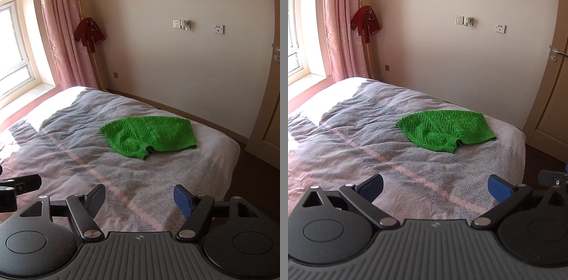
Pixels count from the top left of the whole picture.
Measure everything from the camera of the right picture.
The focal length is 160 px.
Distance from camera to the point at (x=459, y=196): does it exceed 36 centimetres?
Yes.
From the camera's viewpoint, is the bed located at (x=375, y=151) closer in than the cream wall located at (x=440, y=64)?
Yes.
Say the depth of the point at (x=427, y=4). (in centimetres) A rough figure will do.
Approximately 127 centimetres.
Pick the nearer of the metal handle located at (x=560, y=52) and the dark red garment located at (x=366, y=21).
The metal handle is nearer the lens.
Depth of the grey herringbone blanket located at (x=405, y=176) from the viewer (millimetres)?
Around 571 millimetres.
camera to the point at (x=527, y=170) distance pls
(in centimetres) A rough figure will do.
The camera is 125 centimetres from the point at (x=527, y=170).
